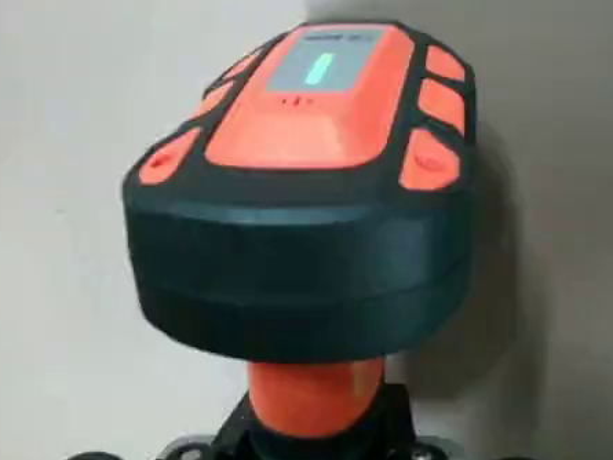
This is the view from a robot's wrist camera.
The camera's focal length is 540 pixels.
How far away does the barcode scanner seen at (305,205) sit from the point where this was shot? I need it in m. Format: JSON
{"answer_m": 0.088}

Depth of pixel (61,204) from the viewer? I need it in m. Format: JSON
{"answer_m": 0.253}

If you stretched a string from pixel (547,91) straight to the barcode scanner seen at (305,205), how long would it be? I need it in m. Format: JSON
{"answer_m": 0.135}

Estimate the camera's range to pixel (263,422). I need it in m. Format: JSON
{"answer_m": 0.123}

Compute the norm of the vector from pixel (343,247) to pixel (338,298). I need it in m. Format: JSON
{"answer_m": 0.009}

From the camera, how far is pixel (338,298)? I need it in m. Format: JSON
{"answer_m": 0.090}

